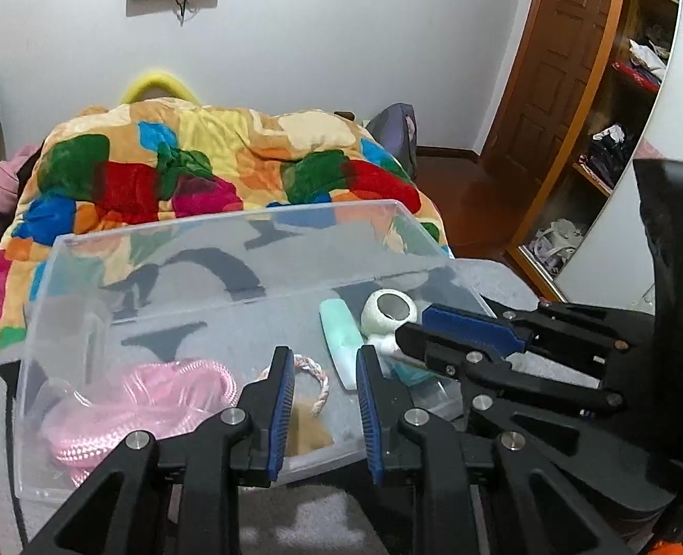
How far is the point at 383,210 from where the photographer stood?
245 millimetres

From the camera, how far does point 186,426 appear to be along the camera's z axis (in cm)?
12.7

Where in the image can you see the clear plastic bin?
(224,231)

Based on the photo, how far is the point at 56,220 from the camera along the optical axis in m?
0.37

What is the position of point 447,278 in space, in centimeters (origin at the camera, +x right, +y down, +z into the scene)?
(7.0, 0.1, 20.4)

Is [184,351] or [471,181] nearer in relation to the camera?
[184,351]

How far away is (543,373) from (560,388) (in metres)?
0.18

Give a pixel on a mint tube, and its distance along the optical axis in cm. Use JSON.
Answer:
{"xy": [341, 338], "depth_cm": 21.4}

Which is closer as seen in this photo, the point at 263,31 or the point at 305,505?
the point at 305,505

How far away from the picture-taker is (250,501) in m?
0.14

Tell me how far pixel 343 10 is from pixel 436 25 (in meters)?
0.60

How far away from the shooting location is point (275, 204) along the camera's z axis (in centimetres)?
62.7

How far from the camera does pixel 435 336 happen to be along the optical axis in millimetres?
140

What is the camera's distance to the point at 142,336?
0.20 m

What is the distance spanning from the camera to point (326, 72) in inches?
56.04

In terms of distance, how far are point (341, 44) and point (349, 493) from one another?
5.771 feet

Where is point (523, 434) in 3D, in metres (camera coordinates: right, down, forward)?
(0.048, 0.040, 0.066)

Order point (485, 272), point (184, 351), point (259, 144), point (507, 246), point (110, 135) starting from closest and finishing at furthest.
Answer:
point (184, 351) → point (485, 272) → point (110, 135) → point (259, 144) → point (507, 246)

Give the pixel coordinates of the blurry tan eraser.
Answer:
(310, 431)

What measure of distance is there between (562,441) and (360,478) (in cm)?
12.5
